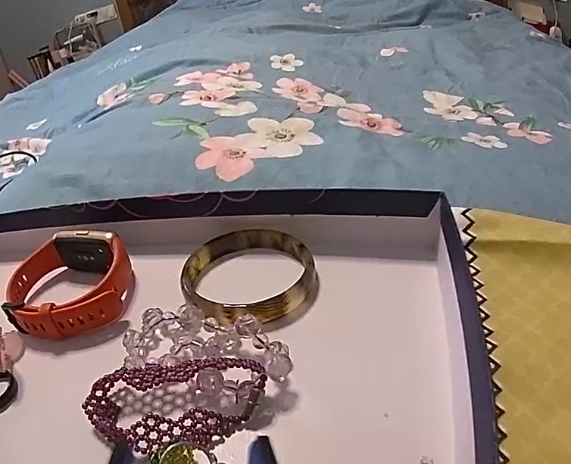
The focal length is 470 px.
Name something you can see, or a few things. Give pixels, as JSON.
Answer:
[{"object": "brown bangle", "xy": [251, 278]}, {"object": "orange smartwatch", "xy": [73, 283]}]

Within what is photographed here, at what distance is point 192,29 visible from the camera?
144.8 cm

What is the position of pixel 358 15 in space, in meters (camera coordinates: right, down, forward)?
(0.267, -0.721, 1.414)

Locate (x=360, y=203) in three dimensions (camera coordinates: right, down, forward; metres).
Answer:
(0.037, -0.014, 0.224)

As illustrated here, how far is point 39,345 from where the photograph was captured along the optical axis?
195 millimetres

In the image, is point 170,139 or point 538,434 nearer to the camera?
point 538,434

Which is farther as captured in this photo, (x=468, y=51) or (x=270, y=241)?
(x=468, y=51)

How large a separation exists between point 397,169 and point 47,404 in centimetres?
38.2

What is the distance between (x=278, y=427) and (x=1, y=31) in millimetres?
3072

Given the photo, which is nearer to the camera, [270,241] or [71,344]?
[71,344]

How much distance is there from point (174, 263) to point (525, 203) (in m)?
0.339

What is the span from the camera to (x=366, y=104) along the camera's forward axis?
27.25 inches

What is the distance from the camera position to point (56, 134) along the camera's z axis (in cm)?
85.4

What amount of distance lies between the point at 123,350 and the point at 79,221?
0.100 metres

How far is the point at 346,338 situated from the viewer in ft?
0.602

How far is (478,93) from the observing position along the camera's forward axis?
2.464ft

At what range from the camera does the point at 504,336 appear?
17.7cm

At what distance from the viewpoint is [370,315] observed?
193 millimetres
